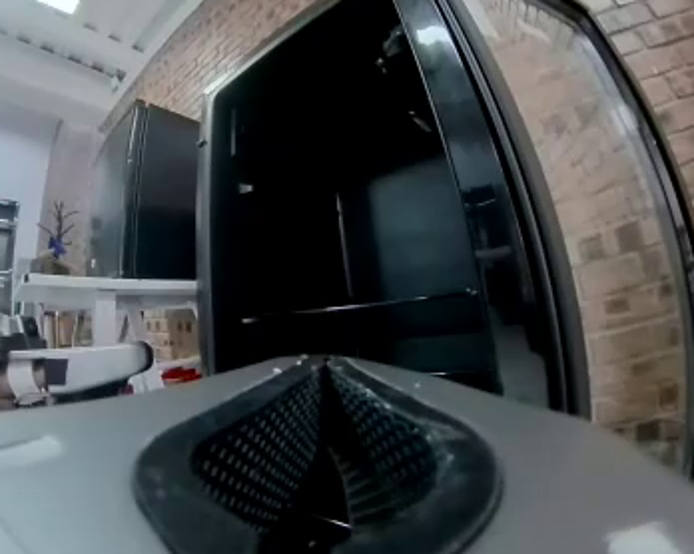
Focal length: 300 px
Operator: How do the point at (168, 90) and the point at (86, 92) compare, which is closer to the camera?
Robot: The point at (168, 90)
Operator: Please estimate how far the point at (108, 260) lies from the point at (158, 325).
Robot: 31.7 in
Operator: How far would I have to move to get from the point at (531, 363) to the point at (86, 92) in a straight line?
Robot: 129.4 in
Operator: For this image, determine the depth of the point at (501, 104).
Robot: 5.2 in
